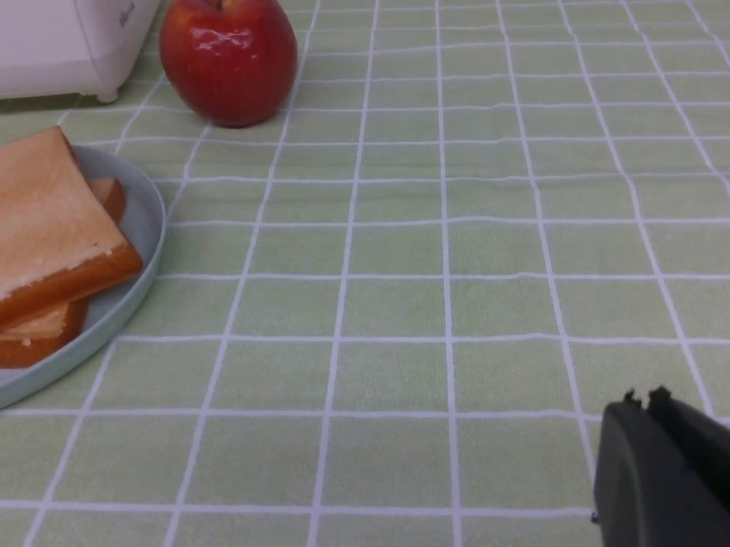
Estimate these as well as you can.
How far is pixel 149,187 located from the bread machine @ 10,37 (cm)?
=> 13 cm
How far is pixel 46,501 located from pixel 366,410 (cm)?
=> 12 cm
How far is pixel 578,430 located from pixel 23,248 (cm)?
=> 24 cm
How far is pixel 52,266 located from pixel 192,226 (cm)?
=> 8 cm
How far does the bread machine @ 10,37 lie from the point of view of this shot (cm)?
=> 40 cm
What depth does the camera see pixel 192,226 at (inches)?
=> 14 in
